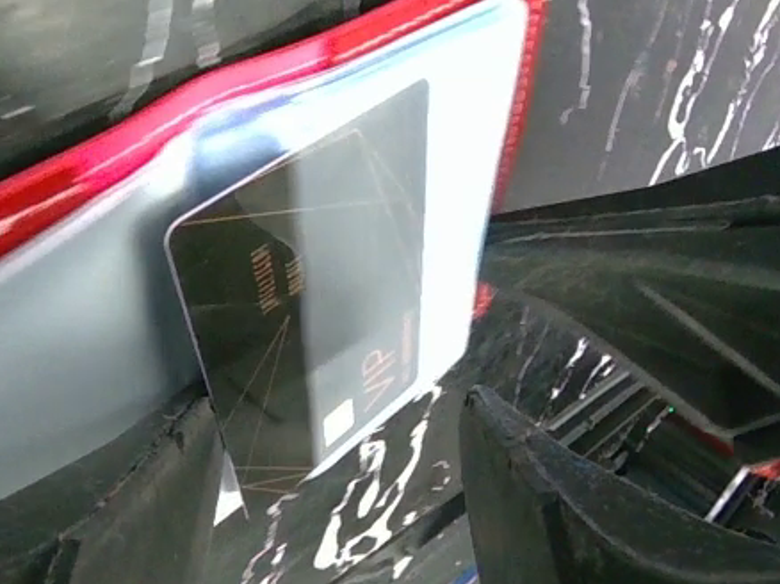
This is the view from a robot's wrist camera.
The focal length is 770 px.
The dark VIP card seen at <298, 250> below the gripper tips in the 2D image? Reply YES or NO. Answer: NO.
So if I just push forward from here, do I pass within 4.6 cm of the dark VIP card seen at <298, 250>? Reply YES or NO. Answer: YES.
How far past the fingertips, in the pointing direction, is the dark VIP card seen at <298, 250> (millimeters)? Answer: About 10 mm.
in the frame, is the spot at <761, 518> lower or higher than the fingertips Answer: Lower.
